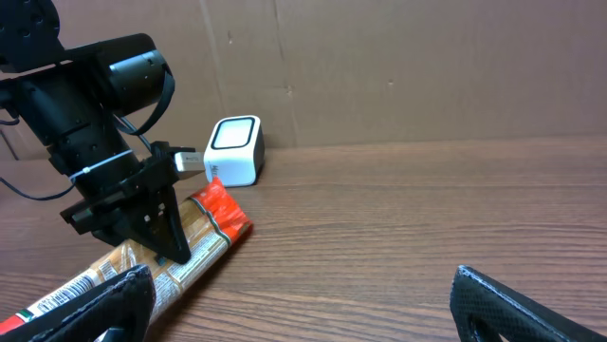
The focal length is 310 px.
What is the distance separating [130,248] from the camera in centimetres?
28.1

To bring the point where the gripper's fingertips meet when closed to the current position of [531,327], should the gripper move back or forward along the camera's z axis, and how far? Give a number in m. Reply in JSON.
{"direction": "back", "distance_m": 0.032}

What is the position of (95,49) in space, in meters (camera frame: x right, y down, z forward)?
(-0.175, -0.102, 0.260)

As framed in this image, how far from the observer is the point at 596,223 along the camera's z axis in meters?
0.34

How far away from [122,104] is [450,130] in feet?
1.77

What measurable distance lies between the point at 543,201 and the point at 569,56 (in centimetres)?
27.2

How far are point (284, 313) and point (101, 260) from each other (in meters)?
0.17

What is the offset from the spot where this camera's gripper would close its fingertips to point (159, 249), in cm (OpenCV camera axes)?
(-13.3, 4.0, 19.4)

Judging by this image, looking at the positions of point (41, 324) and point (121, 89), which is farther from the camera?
point (121, 89)

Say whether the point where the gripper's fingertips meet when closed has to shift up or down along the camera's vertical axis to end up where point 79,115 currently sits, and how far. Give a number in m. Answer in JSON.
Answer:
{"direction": "up", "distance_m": 0.081}

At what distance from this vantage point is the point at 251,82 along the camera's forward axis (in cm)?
62.5

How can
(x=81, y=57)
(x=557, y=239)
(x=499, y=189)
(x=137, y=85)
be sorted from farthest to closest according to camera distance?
(x=499, y=189) → (x=557, y=239) → (x=137, y=85) → (x=81, y=57)

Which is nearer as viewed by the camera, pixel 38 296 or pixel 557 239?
pixel 557 239

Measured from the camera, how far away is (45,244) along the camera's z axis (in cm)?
46.0

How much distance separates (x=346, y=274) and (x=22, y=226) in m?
0.56

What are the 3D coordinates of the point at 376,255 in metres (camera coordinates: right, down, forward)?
(0.085, 0.096, 0.348)

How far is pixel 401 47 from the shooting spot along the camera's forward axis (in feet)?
1.76

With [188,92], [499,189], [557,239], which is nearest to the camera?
[557,239]

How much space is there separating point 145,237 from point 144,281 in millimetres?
213

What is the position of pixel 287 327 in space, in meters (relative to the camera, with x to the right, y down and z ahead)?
(-0.012, 0.145, 0.282)

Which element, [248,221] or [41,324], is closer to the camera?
[41,324]

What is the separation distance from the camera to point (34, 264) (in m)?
0.42

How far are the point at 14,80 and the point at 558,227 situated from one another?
1.798ft

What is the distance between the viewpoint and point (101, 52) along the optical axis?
262 mm

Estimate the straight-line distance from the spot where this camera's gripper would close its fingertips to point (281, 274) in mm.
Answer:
261

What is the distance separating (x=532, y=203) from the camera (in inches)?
15.33

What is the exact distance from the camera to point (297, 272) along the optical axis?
342 mm
